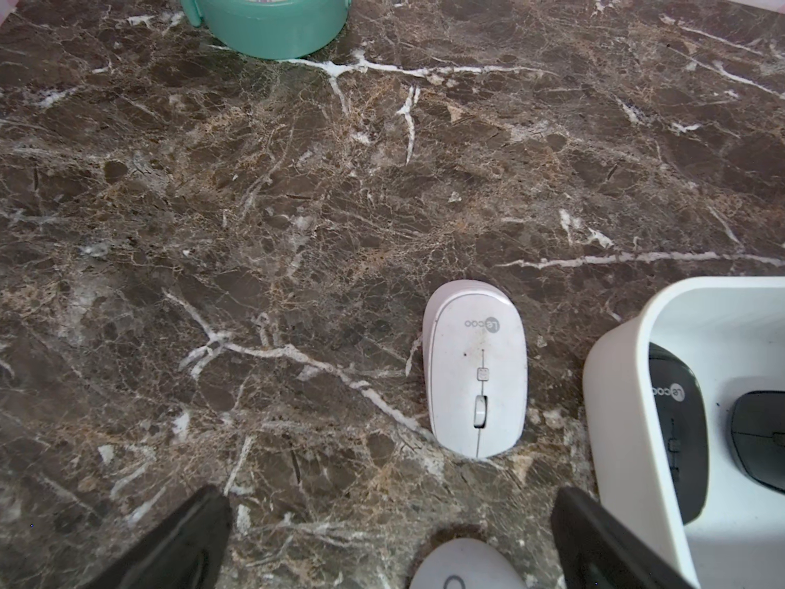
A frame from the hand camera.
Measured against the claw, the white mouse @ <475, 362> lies right.
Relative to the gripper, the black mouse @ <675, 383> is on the right.
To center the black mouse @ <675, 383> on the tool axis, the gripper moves 15.6 cm to the right and 3.2 cm down.
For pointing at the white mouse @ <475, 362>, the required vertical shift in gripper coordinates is down.
